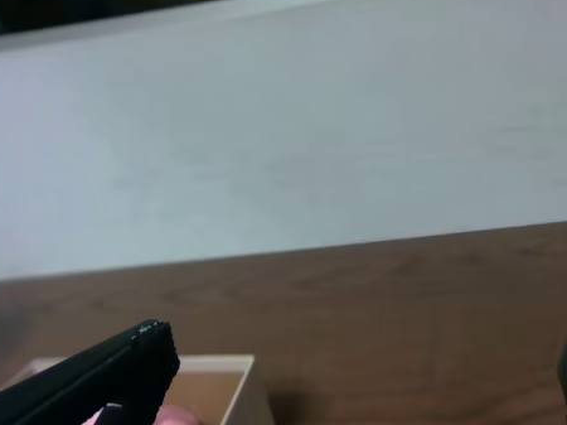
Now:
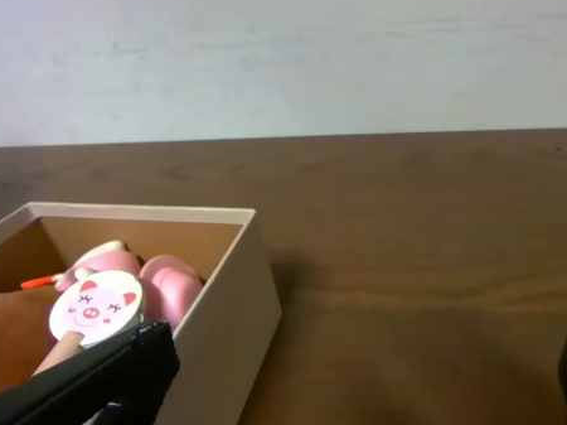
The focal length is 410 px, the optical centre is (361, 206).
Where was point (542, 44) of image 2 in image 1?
[509, 155]
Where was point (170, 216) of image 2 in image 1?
hidden
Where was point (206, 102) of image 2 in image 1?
[203, 225]
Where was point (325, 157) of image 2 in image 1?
[319, 271]
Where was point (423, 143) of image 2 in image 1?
[411, 250]
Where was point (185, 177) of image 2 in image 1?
[184, 301]
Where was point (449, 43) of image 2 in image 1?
[425, 159]
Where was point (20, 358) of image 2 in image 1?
out of view
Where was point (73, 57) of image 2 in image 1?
[80, 193]
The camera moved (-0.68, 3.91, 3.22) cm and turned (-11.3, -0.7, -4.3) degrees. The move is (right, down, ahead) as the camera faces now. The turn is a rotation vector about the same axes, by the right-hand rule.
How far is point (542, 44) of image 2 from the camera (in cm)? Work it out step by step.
Match in image 1: (509, 155)
Lens distortion: small
With the camera's turn undone = (509, 155) rotated by (11.3, 0.7, 4.3) degrees = (528, 82)
Parallax in y = 82 − 44 = 38 px
Pixels from centre = 82 − 206 = -124 px
Depth = (focal length × move down − pixels from centre × move ahead) ÷ parallax = (410 × 3.91 − (-124) × 3.22) ÷ 38 = (1603.1 − (-399.28)) ÷ 38 = 2002.38 ÷ 38 = 52.7 cm
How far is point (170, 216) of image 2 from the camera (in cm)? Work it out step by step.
Match in image 1: hidden, so can't triangulate
Depth ≈ 27.8 cm
